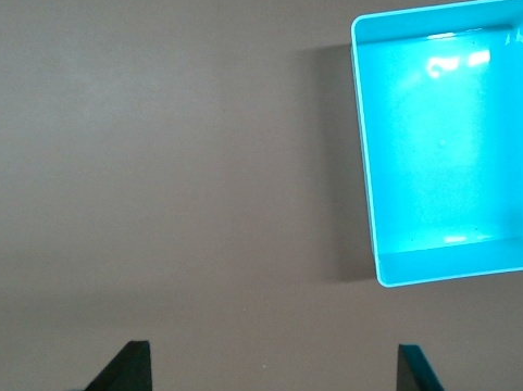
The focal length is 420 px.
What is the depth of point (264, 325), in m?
0.633
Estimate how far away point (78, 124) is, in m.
0.585
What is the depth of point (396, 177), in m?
0.597
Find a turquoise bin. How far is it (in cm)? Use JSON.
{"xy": [461, 83], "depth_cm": 57.5}
